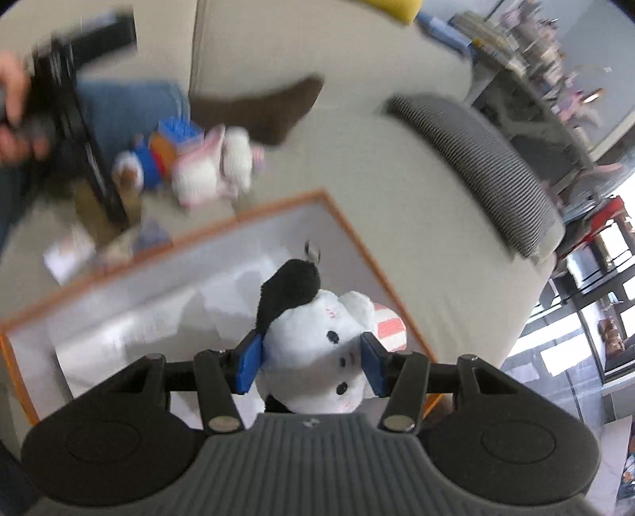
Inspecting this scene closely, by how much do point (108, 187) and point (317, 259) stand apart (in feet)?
0.715

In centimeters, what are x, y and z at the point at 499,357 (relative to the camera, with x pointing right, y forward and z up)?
(33.7, 44.2, -16.5)

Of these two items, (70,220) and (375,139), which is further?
(375,139)

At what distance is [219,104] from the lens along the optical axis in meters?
0.381

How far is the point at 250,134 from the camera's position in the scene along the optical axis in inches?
16.74

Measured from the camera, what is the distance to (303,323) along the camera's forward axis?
130mm

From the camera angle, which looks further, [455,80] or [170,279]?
[455,80]

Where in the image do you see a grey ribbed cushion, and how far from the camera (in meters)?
(476, 167), 0.583 meters

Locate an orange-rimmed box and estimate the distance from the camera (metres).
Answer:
[158,301], 0.236 metres

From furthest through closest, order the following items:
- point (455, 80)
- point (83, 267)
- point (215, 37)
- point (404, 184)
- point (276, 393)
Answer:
point (455, 80) → point (404, 184) → point (215, 37) → point (83, 267) → point (276, 393)

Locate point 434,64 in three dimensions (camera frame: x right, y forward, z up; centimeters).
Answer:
(34.4, 64.8, 58.0)

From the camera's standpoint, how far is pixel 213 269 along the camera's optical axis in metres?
0.283

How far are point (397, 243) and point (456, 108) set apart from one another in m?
0.501

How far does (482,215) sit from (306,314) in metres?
0.639

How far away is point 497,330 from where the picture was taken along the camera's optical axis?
0.461 meters

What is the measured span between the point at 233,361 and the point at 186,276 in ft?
0.601

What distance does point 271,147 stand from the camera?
1.434 ft

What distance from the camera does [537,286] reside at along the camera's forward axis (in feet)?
2.004

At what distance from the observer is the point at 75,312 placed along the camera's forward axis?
183mm
